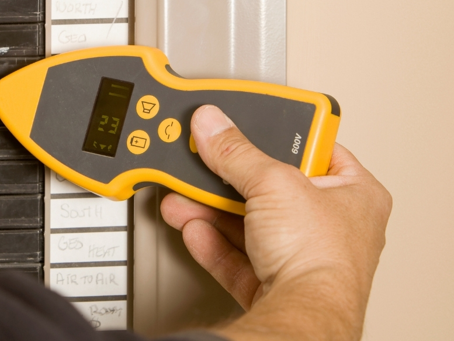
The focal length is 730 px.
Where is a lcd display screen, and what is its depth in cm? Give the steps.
Location: (107, 117)
Endpoints: (97, 153), (118, 80)
Size in pixels = √((118 − 97)² + (153 − 80)²) = 76 px
True size ≈ 4.8 cm
Distance = focal length × true size ÷ size in pixels = 730 × 4.8 ÷ 76 = 46.1 cm
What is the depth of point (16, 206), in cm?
48.6
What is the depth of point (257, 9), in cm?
45.1
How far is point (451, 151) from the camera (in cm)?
52.2
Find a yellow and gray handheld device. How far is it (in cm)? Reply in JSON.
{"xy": [151, 122], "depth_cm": 45.1}
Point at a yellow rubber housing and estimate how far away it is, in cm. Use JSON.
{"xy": [121, 188], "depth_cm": 45.3}
